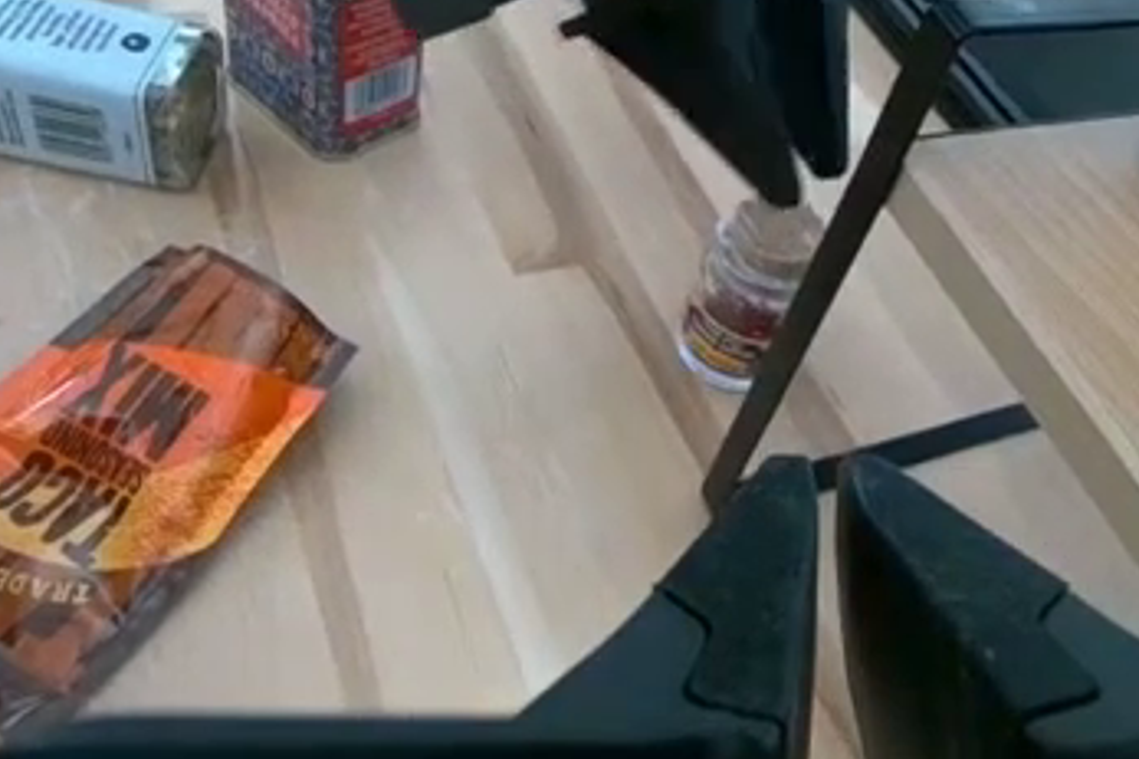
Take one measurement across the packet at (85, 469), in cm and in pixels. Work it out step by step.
Physical size ≈ 7.3 cm
Opposite edges: (0, 384), (193, 577)
Size in pixels = √((193 − 0)² + (577 − 384)²) = 273 px
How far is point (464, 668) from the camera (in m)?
0.28
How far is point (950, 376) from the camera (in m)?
0.40
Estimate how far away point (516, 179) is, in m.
0.40
